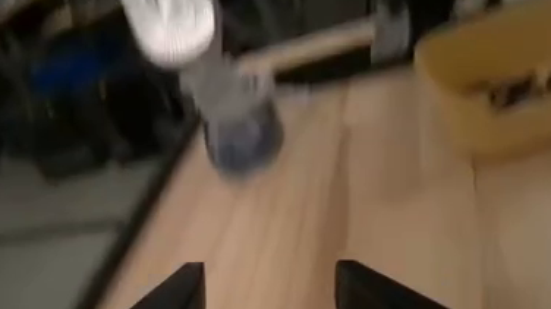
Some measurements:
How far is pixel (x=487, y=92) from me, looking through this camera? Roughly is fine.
~0.5 m
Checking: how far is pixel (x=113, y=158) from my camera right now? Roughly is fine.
~2.9 m
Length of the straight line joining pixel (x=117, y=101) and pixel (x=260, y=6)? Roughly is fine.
~1.1 m
